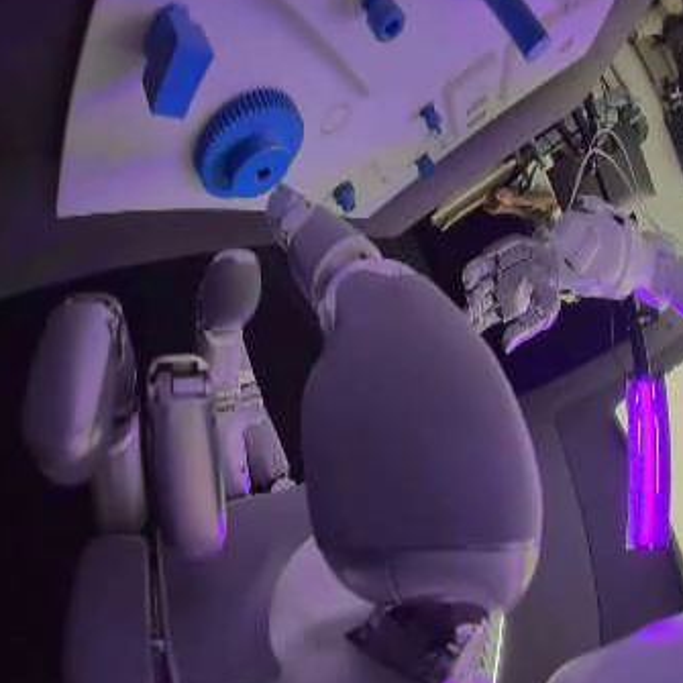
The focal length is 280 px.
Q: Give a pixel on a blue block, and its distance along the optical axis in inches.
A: (x=176, y=58), 2in
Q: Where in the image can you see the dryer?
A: I can't tell, because I don't see any dryer.
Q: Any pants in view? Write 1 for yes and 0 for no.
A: 0
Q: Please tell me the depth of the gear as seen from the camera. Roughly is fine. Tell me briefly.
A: The z-distance from the camera to the gear is 4in.
